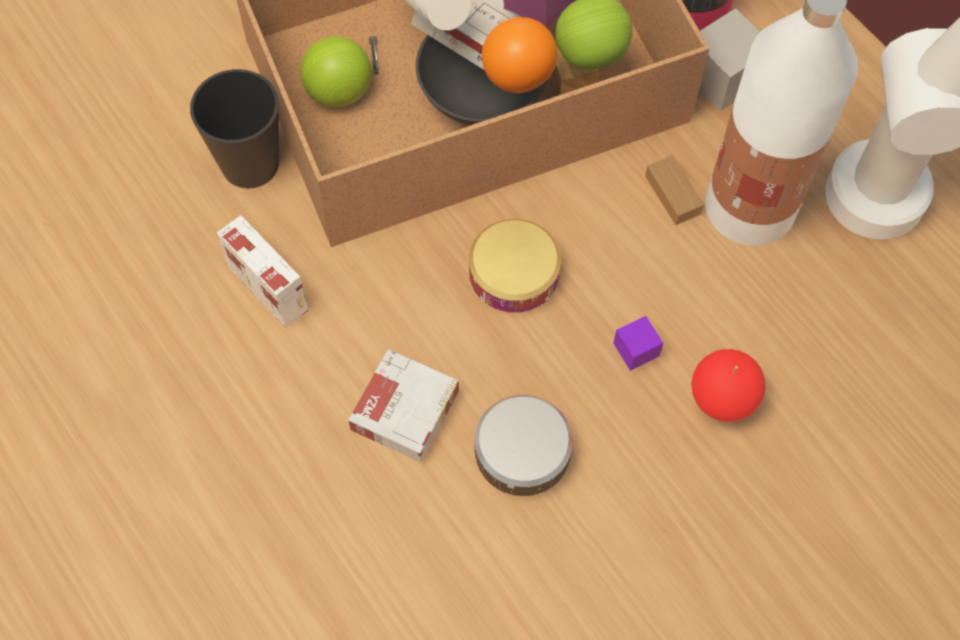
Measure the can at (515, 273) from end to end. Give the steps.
True size ≈ 8.8 cm
Endpoints: (515, 219), (515, 312)
Size in pixels = 312 - 219 = 93 px
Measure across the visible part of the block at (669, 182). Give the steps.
True size ≈ 6.5 cm
Endpoints: (657, 162), (691, 217)
Size in pixels = √((691 - 657)² + (217 - 162)²) = 65 px
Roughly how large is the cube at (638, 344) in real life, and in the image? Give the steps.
True size ≈ 3.8 cm
Endpoints: (629, 324), (647, 362)
Size in pixels = √((647 - 629)² + (362 - 324)²) = 42 px
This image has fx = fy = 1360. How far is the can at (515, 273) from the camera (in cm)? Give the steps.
Depth = focal length · true size / size in pixels = 1360 · 8.8 / 93 = 128.7 cm
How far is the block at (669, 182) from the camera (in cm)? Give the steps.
Depth = focal length · true size / size in pixels = 1360 · 6.5 / 65 = 136.0 cm
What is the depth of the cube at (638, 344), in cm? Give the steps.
Depth = focal length · true size / size in pixels = 1360 · 3.8 / 42 = 123.0 cm
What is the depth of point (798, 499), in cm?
119.1
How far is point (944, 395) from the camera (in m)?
1.234
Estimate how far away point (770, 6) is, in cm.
142.1
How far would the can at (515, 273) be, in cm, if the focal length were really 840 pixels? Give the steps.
Depth = focal length · true size / size in pixels = 840 · 8.8 / 93 = 79.5 cm
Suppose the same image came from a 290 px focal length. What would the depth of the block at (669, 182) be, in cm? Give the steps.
Depth = focal length · true size / size in pixels = 290 · 6.5 / 65 = 29.0 cm
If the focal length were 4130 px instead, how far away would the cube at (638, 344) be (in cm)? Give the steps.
Depth = focal length · true size / size in pixels = 4130 · 3.8 / 42 = 373.7 cm
